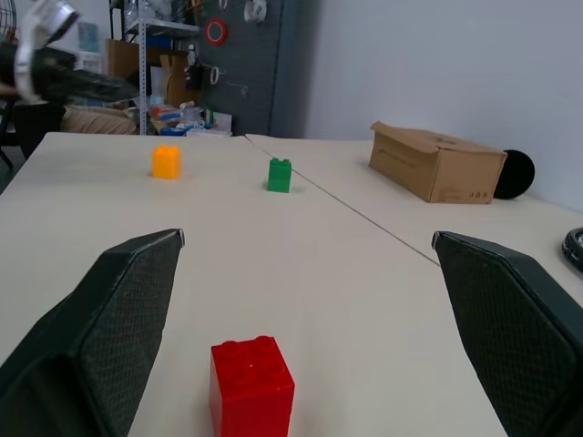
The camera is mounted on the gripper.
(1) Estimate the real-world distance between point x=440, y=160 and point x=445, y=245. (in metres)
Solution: about 0.474 m
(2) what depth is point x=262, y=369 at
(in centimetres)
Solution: about 15.6 cm
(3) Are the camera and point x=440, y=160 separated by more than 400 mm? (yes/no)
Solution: yes
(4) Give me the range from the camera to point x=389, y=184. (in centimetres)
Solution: about 60.3 cm
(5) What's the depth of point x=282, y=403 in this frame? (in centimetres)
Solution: about 15.2 cm
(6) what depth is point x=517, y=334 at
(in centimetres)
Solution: about 6.5 cm
